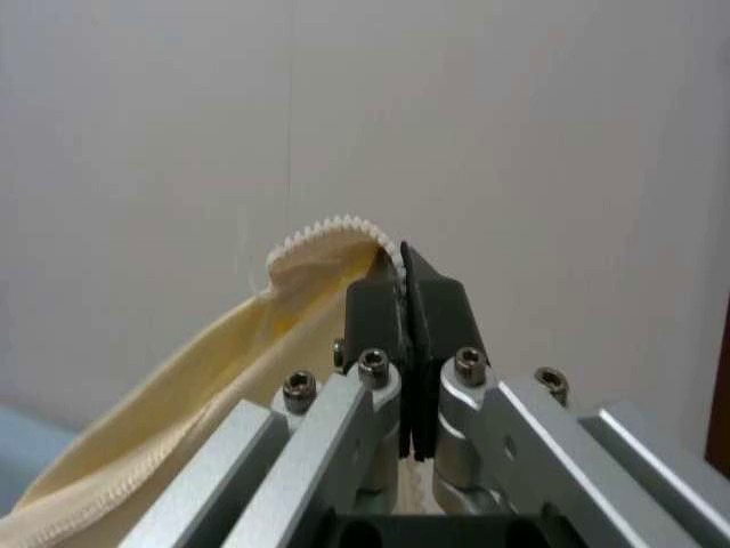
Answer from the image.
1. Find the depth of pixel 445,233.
Approximately 68.2 cm.
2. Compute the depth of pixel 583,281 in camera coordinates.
Approximately 61.4 cm.
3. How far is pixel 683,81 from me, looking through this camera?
Approximately 55.8 cm.
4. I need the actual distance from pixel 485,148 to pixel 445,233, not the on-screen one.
Approximately 13.1 cm.
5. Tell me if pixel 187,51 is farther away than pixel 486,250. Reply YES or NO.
YES.
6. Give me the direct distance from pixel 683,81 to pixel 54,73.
Approximately 126.3 cm.
